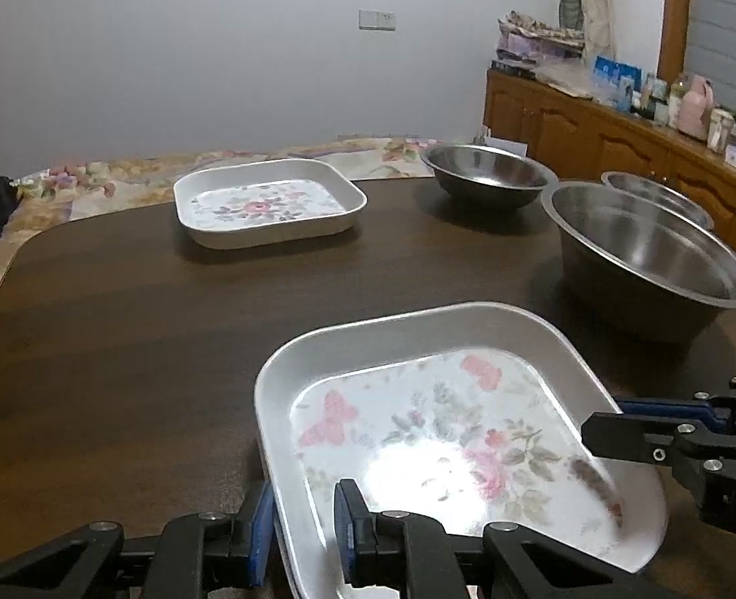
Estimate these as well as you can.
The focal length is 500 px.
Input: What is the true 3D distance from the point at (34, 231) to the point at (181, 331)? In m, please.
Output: About 0.94 meters
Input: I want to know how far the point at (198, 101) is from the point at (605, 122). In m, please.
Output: About 1.66 meters
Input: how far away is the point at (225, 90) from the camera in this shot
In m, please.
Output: About 1.98 meters
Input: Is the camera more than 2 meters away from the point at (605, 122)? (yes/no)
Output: No
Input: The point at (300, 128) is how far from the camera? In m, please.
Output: About 2.20 meters
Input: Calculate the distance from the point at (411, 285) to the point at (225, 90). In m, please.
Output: About 2.00 meters
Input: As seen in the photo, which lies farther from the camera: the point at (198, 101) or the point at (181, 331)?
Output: The point at (198, 101)
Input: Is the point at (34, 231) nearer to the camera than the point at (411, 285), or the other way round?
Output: The point at (411, 285)
